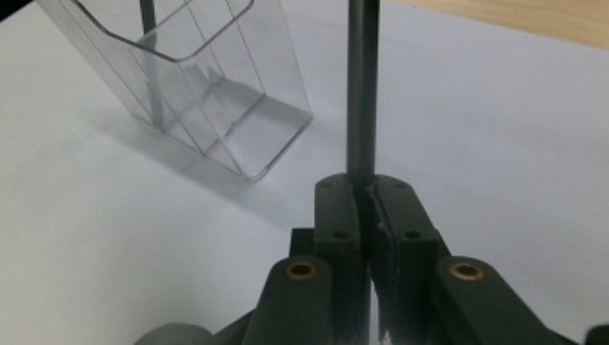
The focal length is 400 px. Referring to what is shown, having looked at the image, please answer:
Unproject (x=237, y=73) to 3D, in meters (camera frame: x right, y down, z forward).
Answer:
(-0.030, -0.044, 0.179)

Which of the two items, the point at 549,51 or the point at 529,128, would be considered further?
the point at 549,51

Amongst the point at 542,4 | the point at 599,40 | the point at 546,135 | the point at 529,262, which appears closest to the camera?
the point at 529,262

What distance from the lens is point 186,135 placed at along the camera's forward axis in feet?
0.754

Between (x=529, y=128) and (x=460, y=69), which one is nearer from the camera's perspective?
(x=529, y=128)

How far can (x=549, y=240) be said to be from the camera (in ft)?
0.543

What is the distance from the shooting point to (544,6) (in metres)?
0.287

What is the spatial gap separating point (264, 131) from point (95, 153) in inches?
5.14

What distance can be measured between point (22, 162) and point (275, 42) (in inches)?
8.21

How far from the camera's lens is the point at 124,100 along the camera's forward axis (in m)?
0.263

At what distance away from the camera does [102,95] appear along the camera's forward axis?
1.001ft

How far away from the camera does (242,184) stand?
0.224 m

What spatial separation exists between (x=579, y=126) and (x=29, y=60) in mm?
424

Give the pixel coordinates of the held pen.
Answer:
(359, 77)

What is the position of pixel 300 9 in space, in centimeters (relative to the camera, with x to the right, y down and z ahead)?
(-0.2, -12.7, 31.3)

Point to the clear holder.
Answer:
[179,57]

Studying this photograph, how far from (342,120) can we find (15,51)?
33.1cm

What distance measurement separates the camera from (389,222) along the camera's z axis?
0.233 feet

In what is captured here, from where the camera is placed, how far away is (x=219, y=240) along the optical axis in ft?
0.674
